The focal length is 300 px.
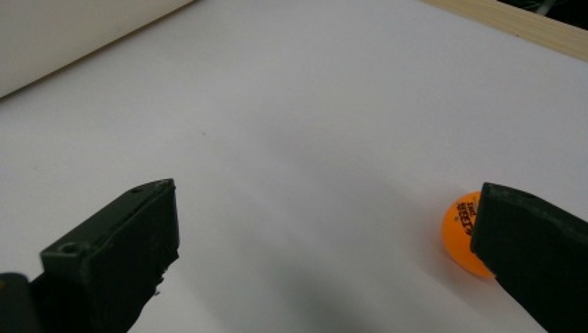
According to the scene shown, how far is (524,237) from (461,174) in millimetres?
117

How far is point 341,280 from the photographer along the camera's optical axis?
0.149 metres

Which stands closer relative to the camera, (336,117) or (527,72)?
(336,117)

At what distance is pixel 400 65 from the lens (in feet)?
0.772

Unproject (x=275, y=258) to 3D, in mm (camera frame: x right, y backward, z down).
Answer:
(-9, -155, 48)

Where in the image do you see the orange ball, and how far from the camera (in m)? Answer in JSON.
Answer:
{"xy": [463, 232], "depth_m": 0.133}

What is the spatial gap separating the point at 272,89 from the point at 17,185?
6.76 inches

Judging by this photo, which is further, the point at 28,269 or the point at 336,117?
the point at 336,117

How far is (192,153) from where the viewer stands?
0.192 m

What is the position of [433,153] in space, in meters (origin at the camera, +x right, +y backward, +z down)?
(0.088, -0.190, -0.008)

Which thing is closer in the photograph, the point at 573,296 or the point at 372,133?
the point at 573,296

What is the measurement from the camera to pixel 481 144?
0.635 ft

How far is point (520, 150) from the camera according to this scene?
191mm

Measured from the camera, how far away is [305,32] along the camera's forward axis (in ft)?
0.855

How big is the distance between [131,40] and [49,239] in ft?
0.577

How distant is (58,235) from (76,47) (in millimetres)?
147

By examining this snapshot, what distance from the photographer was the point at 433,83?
224 mm

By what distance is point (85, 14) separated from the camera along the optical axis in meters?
0.220
